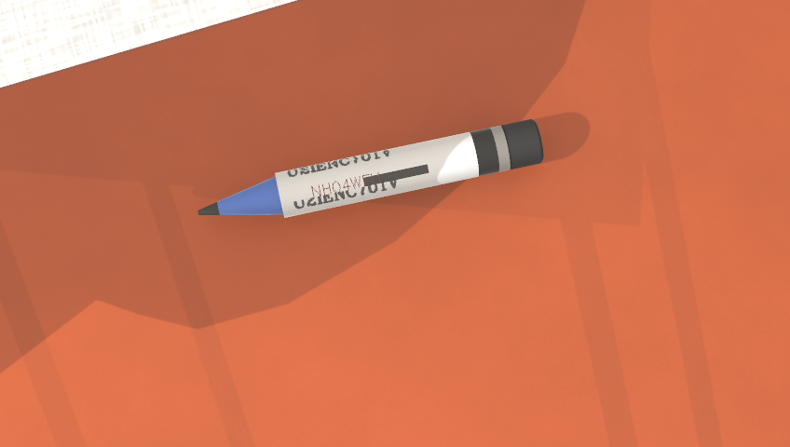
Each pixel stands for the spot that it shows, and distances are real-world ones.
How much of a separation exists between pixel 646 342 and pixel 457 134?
0.339 ft

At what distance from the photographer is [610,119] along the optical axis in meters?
0.584

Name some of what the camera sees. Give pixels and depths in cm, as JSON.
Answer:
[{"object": "marker", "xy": [388, 172], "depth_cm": 56.0}]

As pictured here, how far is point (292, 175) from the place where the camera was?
0.561 meters

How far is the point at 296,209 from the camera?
0.561 meters

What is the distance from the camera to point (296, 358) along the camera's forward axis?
21.98 inches

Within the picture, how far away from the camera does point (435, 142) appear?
22.27 inches

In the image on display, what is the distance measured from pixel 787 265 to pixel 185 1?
2.789 ft

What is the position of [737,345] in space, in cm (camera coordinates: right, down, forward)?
(12.5, 4.5, 55.9)

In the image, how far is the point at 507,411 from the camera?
0.553 metres

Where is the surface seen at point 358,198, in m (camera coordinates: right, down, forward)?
(-0.014, -0.009, 0.564)

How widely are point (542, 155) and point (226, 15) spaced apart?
795 millimetres

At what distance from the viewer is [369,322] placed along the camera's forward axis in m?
0.562

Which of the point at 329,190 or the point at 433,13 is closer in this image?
the point at 329,190

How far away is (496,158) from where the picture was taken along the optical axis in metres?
0.563

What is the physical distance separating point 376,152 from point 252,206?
0.050 metres
